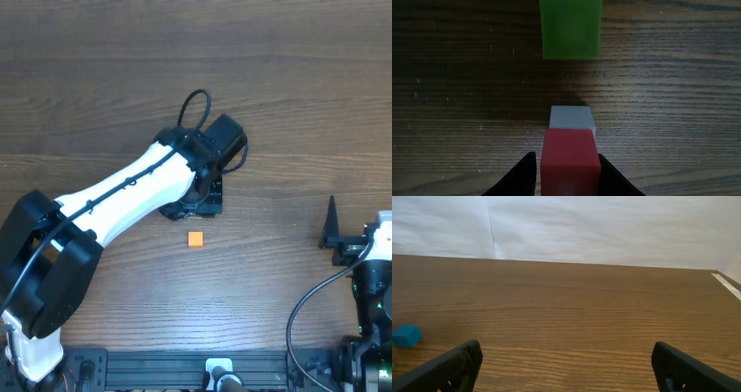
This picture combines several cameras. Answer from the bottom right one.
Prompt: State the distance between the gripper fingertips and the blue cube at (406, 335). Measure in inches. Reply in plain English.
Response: The fingertips are 12.7 inches from the blue cube at (406, 335).

